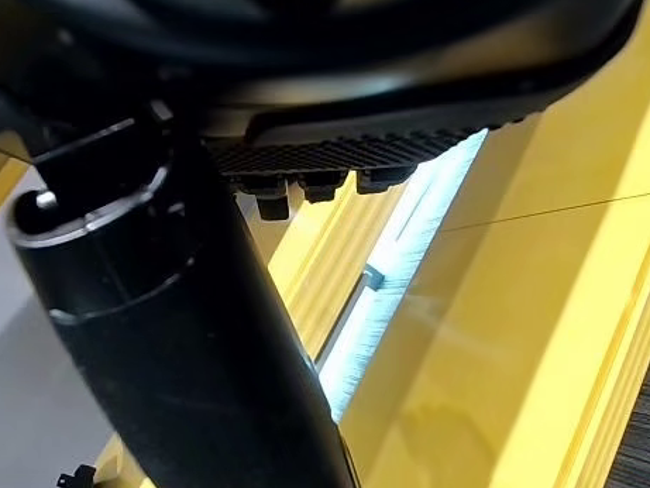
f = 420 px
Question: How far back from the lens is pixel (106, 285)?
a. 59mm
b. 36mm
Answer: a.

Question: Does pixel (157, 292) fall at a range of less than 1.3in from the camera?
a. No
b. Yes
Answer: a.

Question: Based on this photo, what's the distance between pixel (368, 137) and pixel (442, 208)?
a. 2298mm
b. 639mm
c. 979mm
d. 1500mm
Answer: c.

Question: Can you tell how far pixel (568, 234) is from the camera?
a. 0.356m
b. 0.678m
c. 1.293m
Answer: b.

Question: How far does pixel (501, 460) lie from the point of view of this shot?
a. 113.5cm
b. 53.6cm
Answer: b.

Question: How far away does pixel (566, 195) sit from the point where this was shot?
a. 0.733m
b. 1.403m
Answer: a.

